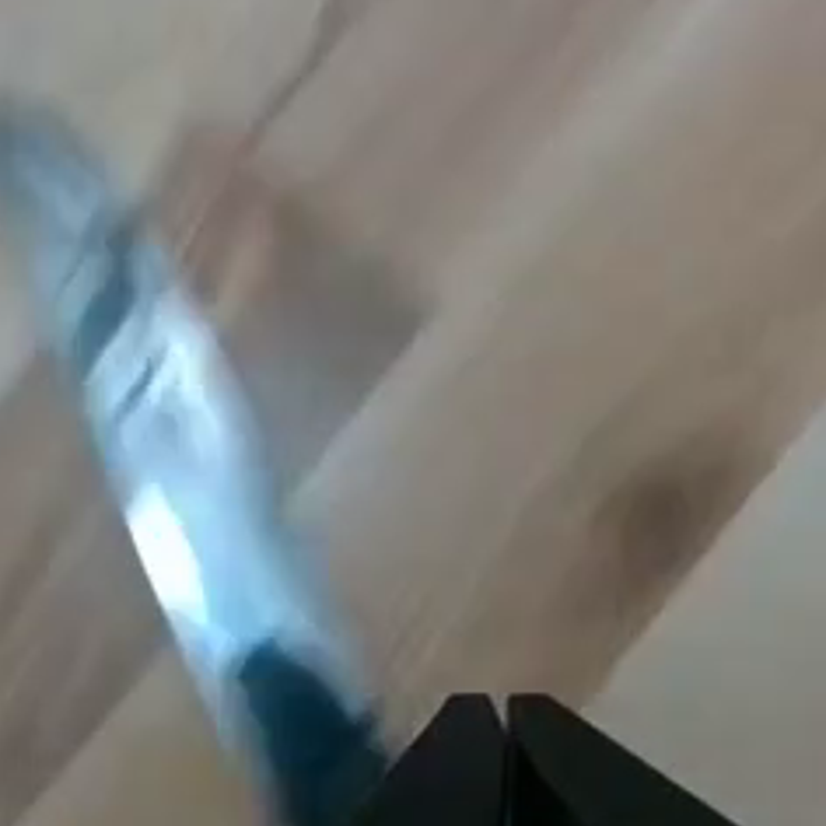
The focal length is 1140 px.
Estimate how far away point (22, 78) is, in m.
0.147
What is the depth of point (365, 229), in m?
0.145
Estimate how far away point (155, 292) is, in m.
0.145
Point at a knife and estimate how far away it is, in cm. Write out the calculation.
Location: (131, 341)
Edges: (114, 496), (256, 435)
Size in pixels = √((256 − 114)² + (496 − 435)²) = 155 px
Real size ≈ 1.9 cm
Distance from the camera = focal length × real size ÷ size in pixels = 1140 × 1.9 ÷ 155 = 14.0 cm
